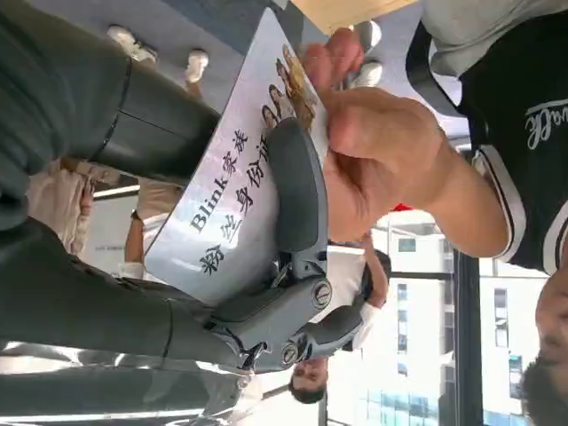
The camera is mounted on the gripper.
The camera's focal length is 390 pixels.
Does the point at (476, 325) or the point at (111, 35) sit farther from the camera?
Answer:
the point at (476, 325)
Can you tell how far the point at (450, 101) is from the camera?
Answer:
3.1 feet
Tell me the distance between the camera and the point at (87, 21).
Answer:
5.3 feet
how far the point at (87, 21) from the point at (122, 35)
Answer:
0.5 feet
